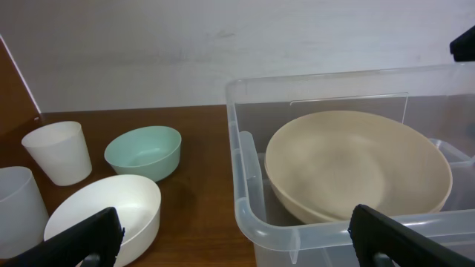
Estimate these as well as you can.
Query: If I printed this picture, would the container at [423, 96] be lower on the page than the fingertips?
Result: no
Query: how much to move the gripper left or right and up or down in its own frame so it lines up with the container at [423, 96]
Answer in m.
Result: right 0.296 meters, down 0.042 meters
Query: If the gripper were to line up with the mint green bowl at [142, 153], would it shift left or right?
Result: left
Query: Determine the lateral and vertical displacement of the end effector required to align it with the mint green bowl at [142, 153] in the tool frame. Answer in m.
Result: left 0.172 meters, down 0.148 meters
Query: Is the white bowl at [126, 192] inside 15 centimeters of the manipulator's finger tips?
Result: no
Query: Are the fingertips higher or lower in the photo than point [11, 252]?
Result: higher
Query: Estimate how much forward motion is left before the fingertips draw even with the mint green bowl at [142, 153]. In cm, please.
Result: about 30.1 centimeters
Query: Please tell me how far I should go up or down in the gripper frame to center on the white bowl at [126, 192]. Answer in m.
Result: down 0.135 meters
